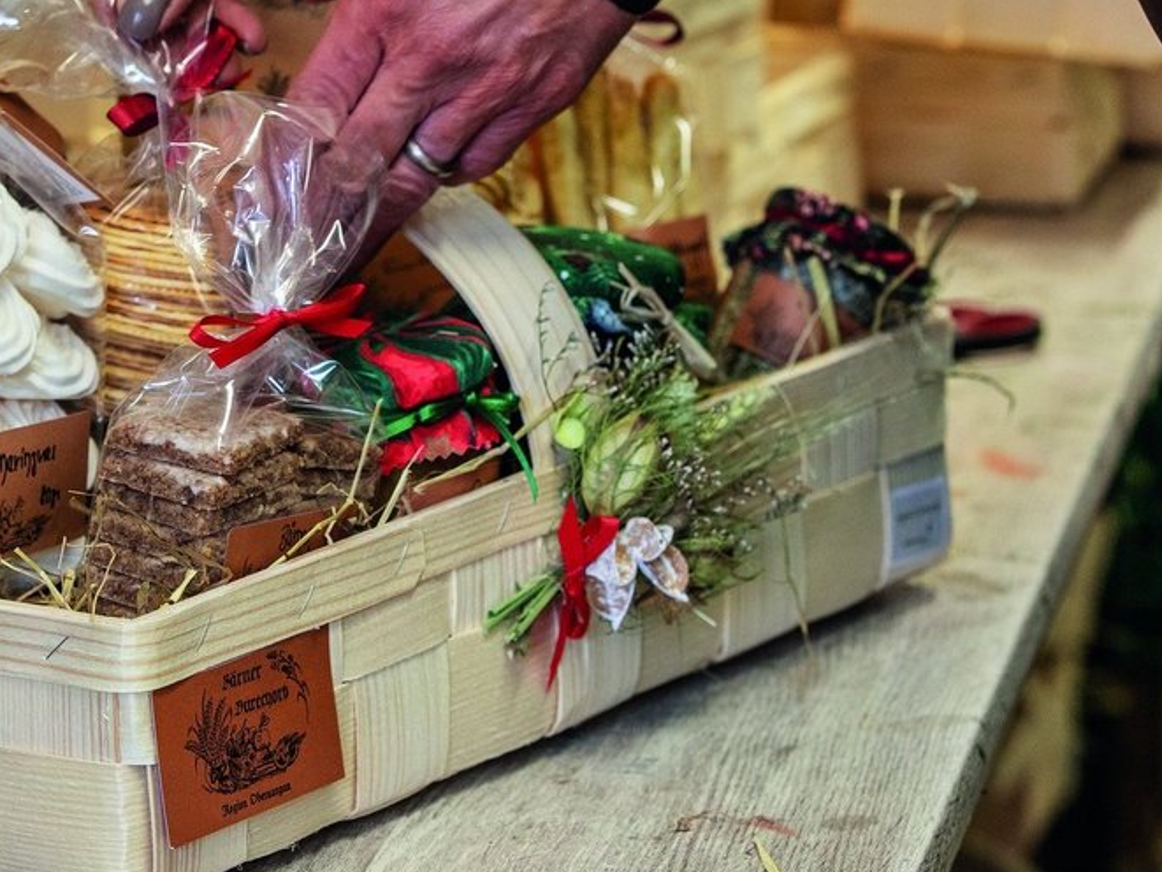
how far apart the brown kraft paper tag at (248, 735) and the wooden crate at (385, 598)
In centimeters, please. Close to 6.7 cm.
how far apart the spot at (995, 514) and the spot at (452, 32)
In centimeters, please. Close to 43.4 cm.
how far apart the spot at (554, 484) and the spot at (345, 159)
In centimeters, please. Close to 13.1 cm.
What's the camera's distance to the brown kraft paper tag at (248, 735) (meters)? It's 1.085 m away.
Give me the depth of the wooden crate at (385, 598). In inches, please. Its depth is about 44.0 in.
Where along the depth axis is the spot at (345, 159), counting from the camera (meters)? The depth is 1.146 m.
